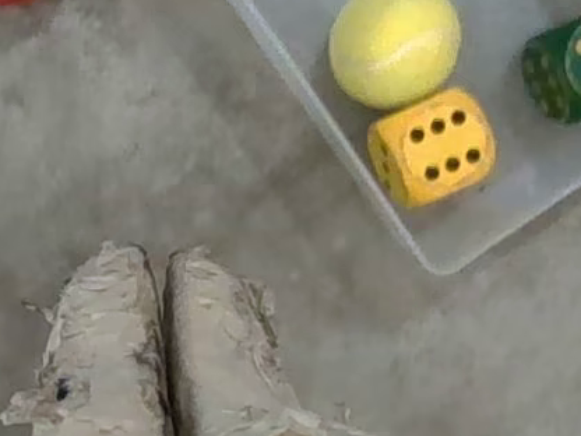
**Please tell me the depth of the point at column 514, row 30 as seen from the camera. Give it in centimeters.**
Around 56.0 cm.

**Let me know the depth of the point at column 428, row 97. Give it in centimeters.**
It's about 50.3 cm away.

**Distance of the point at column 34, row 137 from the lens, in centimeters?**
About 51.3 cm from the camera.

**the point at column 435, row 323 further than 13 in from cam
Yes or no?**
yes

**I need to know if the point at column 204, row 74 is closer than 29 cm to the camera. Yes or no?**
no

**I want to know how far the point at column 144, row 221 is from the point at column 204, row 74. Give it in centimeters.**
Around 9.0 cm.

